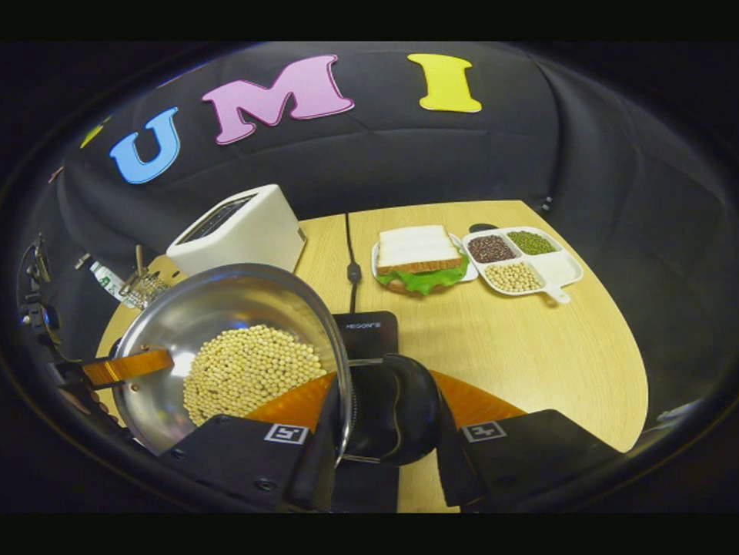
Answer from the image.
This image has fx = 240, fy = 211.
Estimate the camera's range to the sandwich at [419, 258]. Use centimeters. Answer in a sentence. Relative to the camera, the sandwich at [419, 258] sits at a depth of 25.6 centimeters.
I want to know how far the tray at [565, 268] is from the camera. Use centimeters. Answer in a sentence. Seen from the camera, the tray at [565, 268] lies at a depth of 23.2 centimeters.
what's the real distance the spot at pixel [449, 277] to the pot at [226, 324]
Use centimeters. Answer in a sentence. The Euclidean distance from the spot at pixel [449, 277] to the pot at [226, 324] measures 25.2 centimeters.
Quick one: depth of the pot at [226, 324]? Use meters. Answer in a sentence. The pot at [226, 324] is at a depth of 0.208 meters.
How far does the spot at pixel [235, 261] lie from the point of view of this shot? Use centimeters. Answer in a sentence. The depth of the spot at pixel [235, 261] is 23.5 centimeters.
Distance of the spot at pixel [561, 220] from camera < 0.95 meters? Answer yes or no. Yes.
